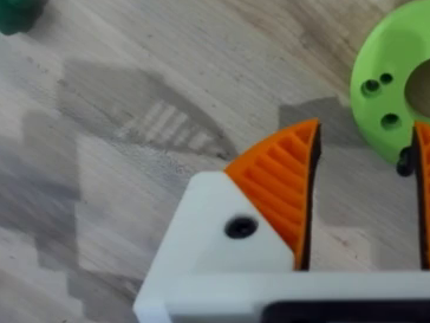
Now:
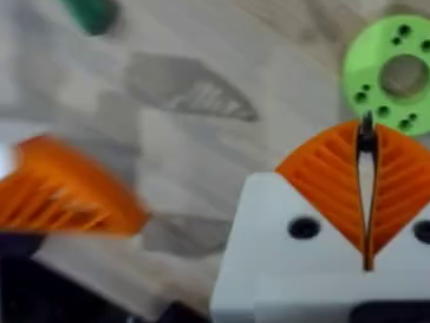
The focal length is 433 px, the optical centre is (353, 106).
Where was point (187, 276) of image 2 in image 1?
out of view
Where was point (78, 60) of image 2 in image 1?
out of view
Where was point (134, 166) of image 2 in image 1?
[75, 214]
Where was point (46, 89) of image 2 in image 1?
out of view
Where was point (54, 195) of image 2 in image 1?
out of view
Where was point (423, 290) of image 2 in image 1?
on the gripper
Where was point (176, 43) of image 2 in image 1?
[125, 47]
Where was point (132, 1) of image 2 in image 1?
out of view
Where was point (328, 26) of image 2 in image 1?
[341, 29]
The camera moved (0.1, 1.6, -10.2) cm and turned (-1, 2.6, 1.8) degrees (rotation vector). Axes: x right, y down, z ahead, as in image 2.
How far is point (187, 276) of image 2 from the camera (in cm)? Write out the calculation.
In image 1: out of view, so can't triangulate
Depth by eye ~ 39.7 cm
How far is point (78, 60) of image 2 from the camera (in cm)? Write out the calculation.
In image 1: out of view, so can't triangulate
Depth by eye ~ 33.1 cm
